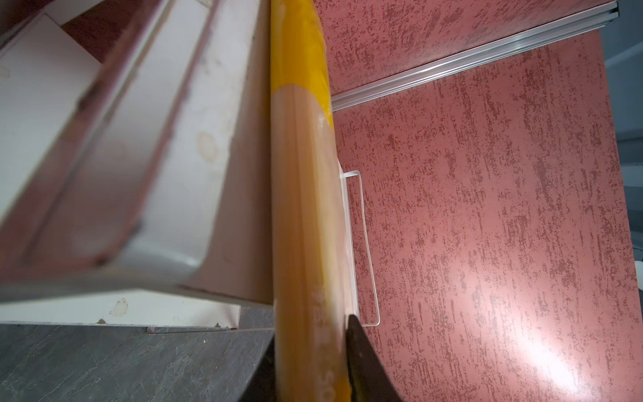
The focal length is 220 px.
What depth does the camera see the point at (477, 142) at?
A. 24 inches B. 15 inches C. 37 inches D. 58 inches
A
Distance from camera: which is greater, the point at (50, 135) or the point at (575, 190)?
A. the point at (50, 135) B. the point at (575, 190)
B
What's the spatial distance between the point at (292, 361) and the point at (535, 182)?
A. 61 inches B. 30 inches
B
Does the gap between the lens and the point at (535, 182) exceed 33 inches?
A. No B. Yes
A
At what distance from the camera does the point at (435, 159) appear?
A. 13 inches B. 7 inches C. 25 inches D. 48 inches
C
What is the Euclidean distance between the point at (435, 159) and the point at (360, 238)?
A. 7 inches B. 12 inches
B
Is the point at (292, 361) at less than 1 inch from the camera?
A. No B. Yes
A
